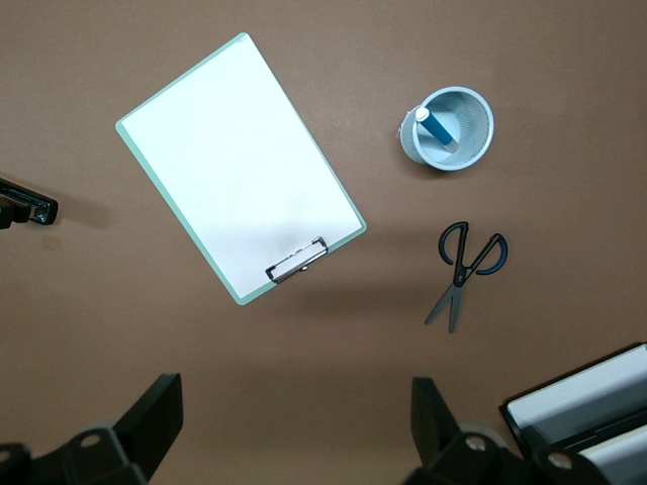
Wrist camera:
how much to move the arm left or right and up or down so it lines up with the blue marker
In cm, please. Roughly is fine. 12 cm right and 16 cm up
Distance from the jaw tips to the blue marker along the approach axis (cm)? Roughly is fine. Approximately 27 cm
